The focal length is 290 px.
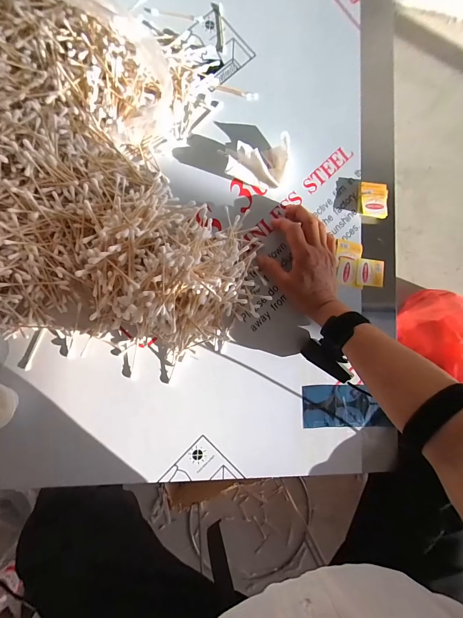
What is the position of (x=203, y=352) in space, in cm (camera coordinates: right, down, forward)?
(-3.9, 6.0, 40.6)

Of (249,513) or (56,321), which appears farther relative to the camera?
(249,513)

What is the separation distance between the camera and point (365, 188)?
1.446 ft

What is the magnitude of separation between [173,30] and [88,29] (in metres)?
0.124

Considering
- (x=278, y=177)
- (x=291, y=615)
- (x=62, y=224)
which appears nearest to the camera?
(x=291, y=615)

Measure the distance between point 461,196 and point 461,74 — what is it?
18.12 inches

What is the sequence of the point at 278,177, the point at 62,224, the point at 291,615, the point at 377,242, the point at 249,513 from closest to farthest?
1. the point at 291,615
2. the point at 62,224
3. the point at 278,177
4. the point at 377,242
5. the point at 249,513

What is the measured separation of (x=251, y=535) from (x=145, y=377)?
716mm

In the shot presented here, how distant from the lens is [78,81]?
0.351 m

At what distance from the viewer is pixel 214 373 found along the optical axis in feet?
1.335

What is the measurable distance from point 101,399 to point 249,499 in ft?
2.172

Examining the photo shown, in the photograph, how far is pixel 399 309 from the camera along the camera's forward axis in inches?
36.52

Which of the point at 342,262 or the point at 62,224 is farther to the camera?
the point at 342,262

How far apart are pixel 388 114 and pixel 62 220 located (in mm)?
521

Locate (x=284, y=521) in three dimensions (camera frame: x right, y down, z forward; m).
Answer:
(0.149, 0.600, 0.829)

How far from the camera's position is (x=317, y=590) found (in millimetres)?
214

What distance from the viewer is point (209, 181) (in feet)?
1.366

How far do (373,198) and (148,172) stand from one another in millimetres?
326

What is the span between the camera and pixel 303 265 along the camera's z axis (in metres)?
0.380

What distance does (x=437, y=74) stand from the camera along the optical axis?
98.3 cm

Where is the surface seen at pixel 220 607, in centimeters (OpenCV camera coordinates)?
(-1.3, 36.8, 36.3)

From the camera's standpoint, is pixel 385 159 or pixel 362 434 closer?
pixel 362 434

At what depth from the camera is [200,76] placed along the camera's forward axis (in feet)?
1.372
